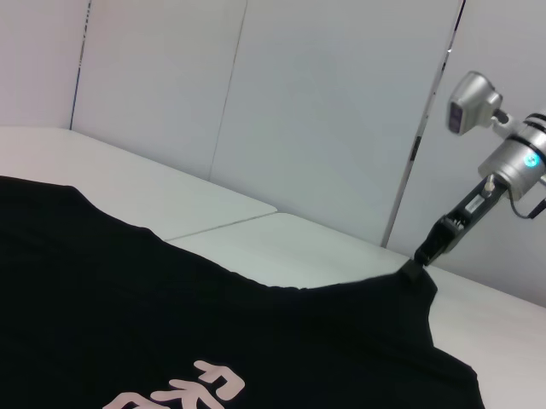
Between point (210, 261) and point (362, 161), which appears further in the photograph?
point (362, 161)

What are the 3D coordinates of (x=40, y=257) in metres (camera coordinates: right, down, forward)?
(-0.229, 0.051, 0.531)

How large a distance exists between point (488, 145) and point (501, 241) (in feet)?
0.51

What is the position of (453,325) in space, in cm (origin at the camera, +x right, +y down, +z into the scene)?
(22.8, 14.4, 64.0)

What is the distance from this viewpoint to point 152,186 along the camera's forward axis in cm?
91.1

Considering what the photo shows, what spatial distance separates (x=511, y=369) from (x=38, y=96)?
3.299 ft

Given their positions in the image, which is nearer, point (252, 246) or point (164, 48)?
point (252, 246)

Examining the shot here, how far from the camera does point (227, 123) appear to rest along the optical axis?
40.73 inches

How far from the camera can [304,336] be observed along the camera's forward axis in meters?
0.50

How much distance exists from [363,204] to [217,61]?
1.310 ft

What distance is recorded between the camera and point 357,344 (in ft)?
1.63

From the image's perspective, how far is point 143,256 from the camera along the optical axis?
0.59m

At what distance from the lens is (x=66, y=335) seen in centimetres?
41.1

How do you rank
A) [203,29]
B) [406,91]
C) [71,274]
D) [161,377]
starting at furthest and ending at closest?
[203,29], [406,91], [71,274], [161,377]

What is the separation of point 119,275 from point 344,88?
22.04 inches

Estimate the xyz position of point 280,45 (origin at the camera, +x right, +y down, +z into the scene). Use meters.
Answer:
(0.024, -0.300, 0.965)

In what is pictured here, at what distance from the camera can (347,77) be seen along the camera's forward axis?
3.013 ft

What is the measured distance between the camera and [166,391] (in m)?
0.37

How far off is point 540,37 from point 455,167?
22.6 cm

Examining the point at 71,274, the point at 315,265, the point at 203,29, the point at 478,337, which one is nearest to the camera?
the point at 71,274

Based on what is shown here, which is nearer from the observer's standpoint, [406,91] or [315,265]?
[315,265]

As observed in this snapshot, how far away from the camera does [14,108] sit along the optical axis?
106.8cm

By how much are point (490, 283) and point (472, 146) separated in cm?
22.4
